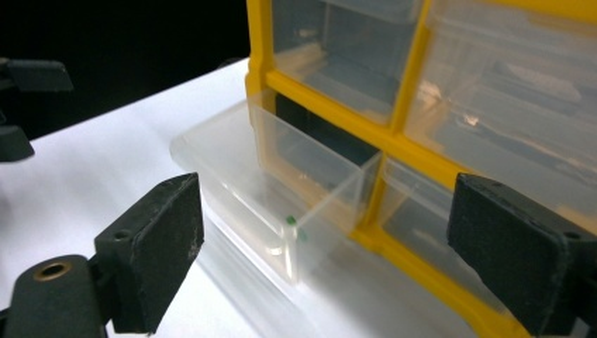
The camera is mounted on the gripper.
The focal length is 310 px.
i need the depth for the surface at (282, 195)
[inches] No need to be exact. 12 inches.
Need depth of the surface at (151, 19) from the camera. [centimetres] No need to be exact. 100 centimetres.
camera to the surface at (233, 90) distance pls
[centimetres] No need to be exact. 47 centimetres.
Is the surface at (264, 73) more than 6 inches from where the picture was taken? Yep.
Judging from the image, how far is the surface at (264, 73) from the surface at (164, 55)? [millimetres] 1030 millimetres.
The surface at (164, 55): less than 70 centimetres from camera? Nope.
